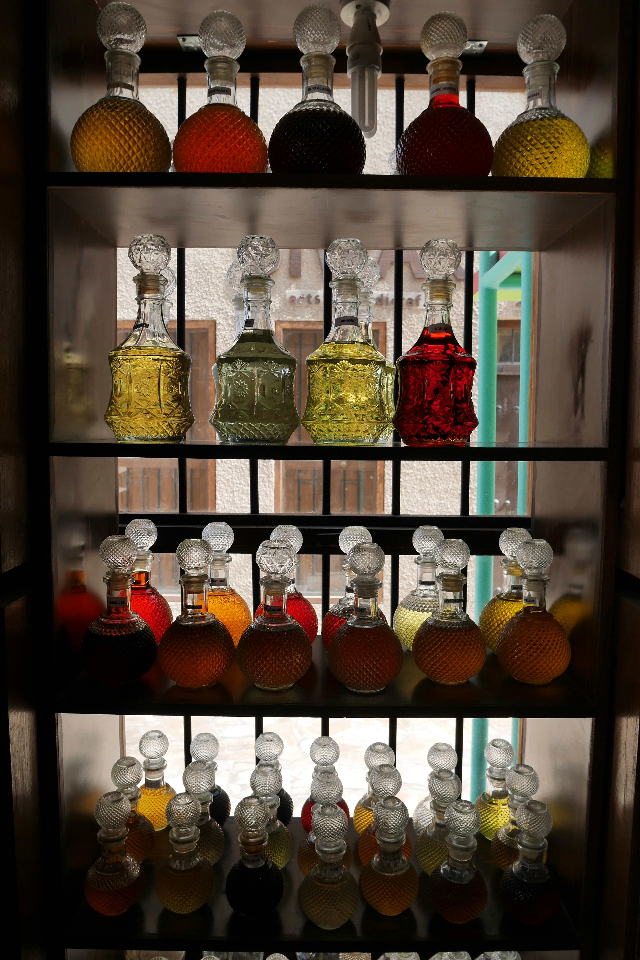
the clear glass decanter at pixel (149, 360) real width:
9.8cm
estimated width of the red liquid bottle at pixel (436, 363):
9.3cm
the clear glass decanter at pixel (149, 360) z distance from camera:
101.0cm
length of the red liquid bottle at pixel (436, 363):
24.8cm
the red liquid bottle at pixel (436, 363) depth from viewpoint:
100.4cm
the clear glass decanter at pixel (149, 360) tip-to-tip length:
25.2cm
